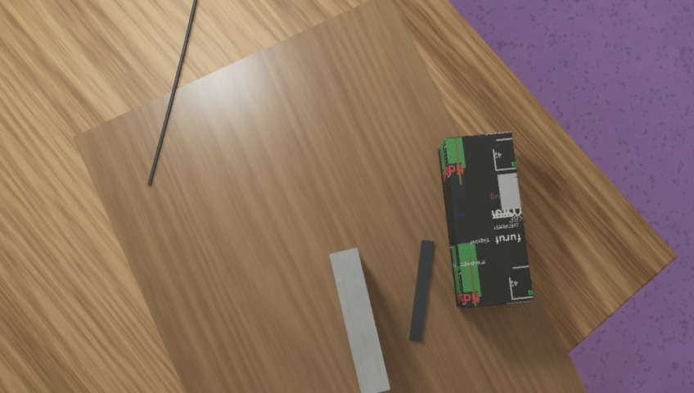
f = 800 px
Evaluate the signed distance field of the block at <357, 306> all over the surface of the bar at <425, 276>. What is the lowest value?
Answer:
30 mm
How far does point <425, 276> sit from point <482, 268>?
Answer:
76 mm
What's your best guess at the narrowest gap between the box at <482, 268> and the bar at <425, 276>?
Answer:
15 mm
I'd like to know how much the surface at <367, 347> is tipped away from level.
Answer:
0 deg
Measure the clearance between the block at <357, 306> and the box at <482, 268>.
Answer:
83 mm
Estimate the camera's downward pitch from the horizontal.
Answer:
83 deg
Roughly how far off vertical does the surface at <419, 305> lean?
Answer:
90 deg
